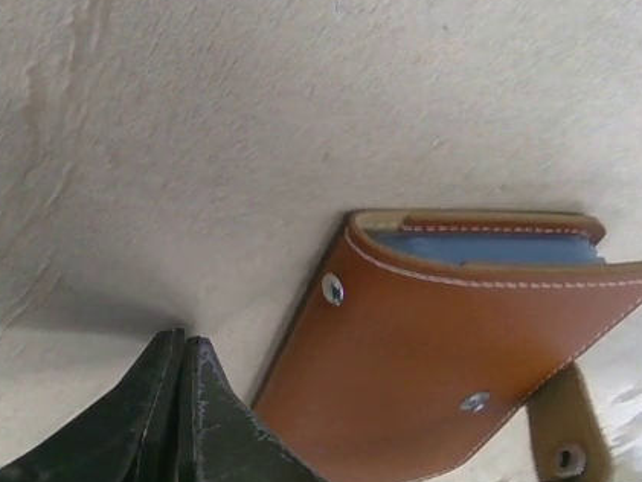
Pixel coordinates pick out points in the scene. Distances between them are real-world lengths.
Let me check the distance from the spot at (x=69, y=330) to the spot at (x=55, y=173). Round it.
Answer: 4 cm
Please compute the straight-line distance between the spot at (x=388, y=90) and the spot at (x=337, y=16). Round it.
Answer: 2 cm
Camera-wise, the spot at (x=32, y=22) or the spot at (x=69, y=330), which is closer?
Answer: The spot at (x=32, y=22)
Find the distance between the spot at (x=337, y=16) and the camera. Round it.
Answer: 10 cm
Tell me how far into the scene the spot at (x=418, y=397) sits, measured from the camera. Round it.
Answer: 17 cm
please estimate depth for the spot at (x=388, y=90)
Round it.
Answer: 12 cm
